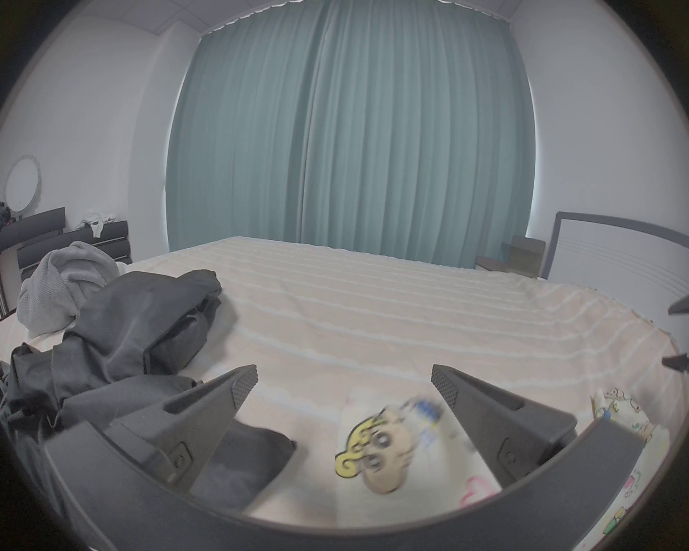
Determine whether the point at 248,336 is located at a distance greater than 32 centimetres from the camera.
no
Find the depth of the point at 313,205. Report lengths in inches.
49.4
